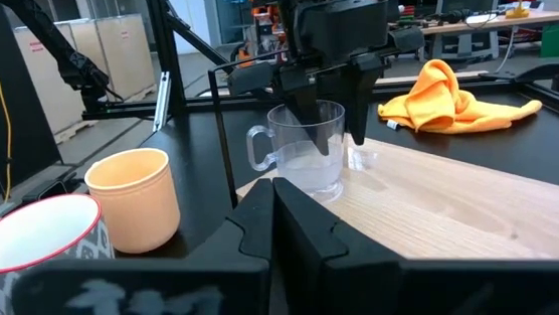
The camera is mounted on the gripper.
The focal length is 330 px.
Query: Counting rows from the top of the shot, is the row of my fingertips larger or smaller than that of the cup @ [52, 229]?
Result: The row number is smaller for the fingertips.
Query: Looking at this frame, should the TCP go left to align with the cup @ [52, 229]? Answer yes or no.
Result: yes
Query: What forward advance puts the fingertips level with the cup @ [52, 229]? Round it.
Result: Around 0.11 m forward.
